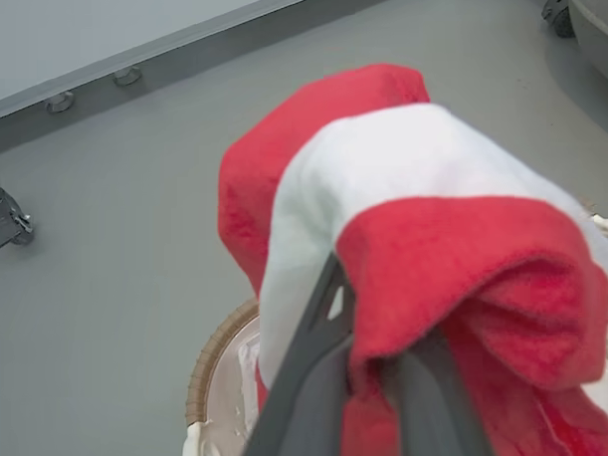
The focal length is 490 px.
In the actual world, point (107, 88) is how far from point (594, 17)? Use cm.
Answer: They're about 59.1 centimetres apart.
Do you think point (545, 295) or point (260, 195) is closer to the camera?
Answer: Point (545, 295) is closer.
In this picture, how far from the camera is point (107, 88)? Use cm.
Answer: It's 67.5 centimetres away.
Which of these two is further from the camera: point (141, 75), point (594, 17)?
Answer: The more distant is point (141, 75).
